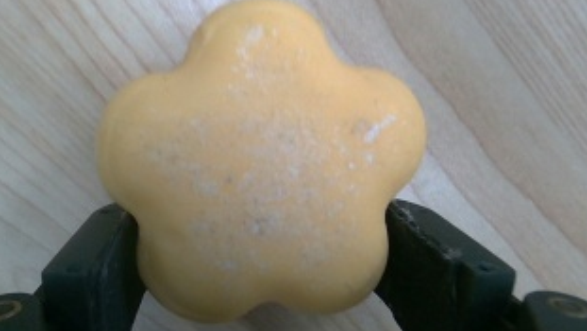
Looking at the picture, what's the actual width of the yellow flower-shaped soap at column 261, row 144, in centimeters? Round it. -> Roughly 6 cm.
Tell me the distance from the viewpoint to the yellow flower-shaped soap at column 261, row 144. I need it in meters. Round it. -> Estimated at 0.07 m.
